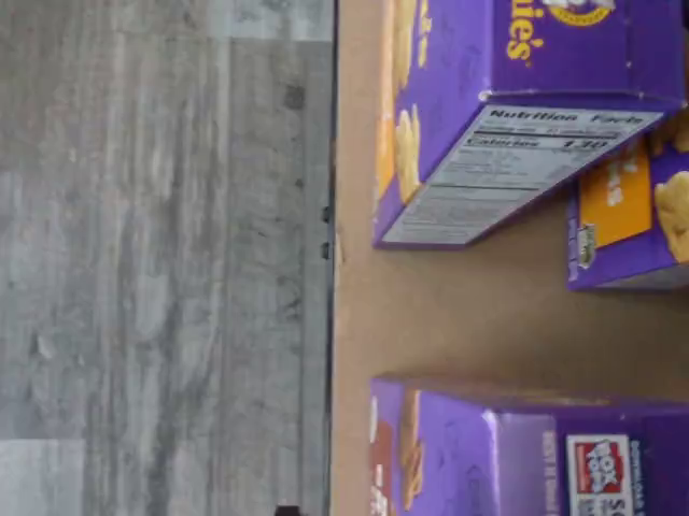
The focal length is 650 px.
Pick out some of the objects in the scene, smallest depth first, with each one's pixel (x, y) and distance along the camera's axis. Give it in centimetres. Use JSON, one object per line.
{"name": "purple cracker box", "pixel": [487, 106], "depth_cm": 14.5}
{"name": "purple cracker box", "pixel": [436, 448], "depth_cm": 17.5}
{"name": "purple cracker box", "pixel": [629, 214], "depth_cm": 27.9}

